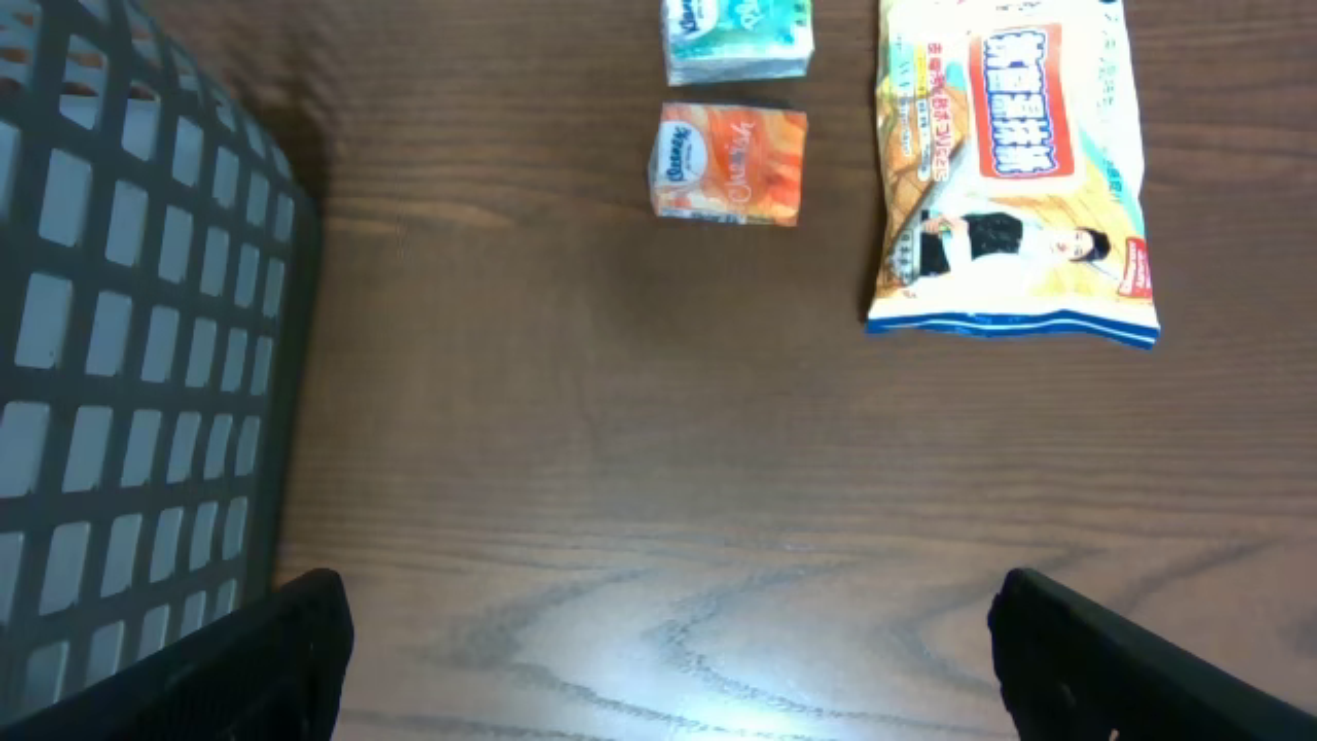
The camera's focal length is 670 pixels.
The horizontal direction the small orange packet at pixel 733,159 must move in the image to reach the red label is right.
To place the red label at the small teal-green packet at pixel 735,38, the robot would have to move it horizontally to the left in the image.
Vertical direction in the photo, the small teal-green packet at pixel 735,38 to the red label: down.
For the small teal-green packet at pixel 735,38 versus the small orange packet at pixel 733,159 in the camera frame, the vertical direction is up.
